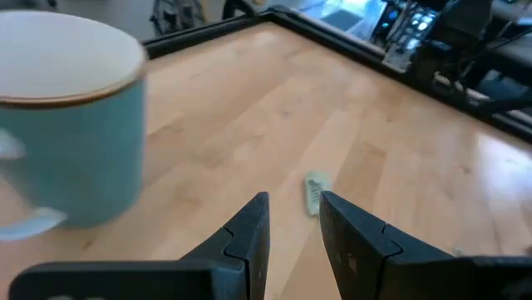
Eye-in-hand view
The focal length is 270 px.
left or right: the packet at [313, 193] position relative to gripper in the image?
right
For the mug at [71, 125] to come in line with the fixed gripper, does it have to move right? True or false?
true
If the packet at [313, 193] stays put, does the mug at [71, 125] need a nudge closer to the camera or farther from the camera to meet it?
farther
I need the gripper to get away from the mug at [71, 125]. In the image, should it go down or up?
down
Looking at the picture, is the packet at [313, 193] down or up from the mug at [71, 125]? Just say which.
down
